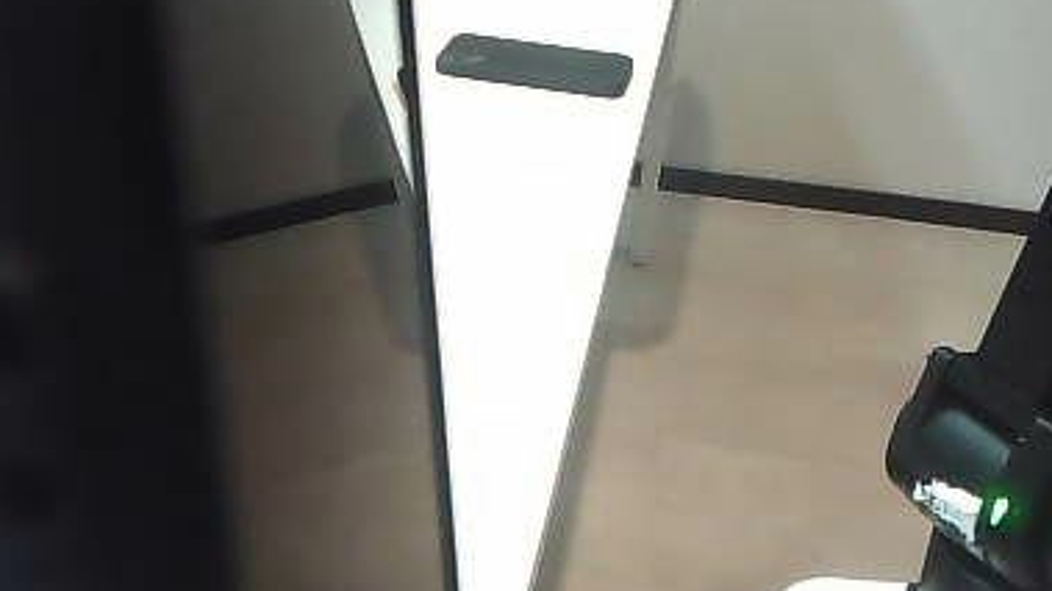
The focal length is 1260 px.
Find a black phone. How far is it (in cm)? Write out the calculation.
Location: (481, 56)
Edge pixels: (443, 51), (627, 78)
Apparent size = √((627 − 443)² + (78 − 51)²) = 186 px
Real size ≈ 16.3 cm
Distance from the camera = focal length × real size ÷ apparent size = 1260 × 16.3 ÷ 186 = 110.4 cm
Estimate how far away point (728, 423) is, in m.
1.86
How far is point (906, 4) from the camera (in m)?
2.14
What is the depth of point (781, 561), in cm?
160.9
